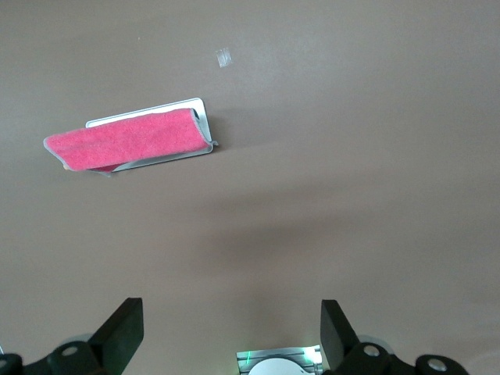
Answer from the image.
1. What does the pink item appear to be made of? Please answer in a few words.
Soft, towel-like fabric
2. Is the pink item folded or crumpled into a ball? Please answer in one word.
Folded
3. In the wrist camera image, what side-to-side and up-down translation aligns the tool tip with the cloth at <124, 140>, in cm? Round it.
left: 19 cm, then up: 11 cm
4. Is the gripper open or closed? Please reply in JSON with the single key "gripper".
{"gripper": "open"}
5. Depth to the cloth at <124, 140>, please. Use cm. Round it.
~47 cm
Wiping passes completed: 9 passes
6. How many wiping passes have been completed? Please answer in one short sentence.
9 passes have been completed.
